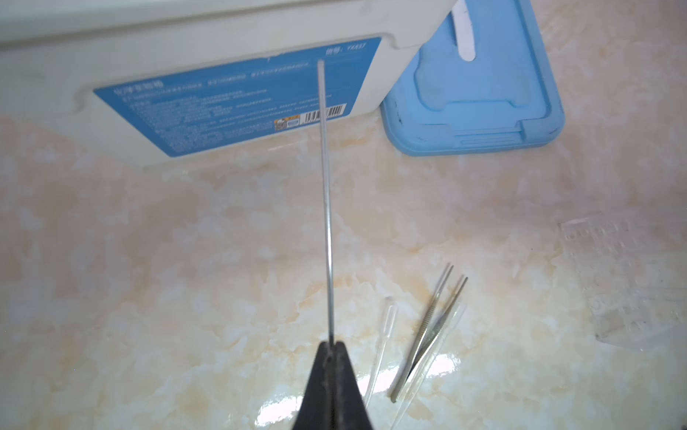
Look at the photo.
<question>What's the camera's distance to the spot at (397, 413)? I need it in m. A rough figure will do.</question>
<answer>About 0.24m.</answer>
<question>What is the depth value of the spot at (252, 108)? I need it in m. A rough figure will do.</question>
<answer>About 0.20m.</answer>
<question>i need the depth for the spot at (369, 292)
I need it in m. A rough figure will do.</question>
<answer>About 0.26m.</answer>
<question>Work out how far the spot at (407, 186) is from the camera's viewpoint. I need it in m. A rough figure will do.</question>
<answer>About 0.29m.</answer>
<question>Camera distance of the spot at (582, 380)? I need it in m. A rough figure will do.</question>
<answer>About 0.29m.</answer>
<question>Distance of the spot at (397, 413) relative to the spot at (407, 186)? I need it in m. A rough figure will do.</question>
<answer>About 0.21m.</answer>
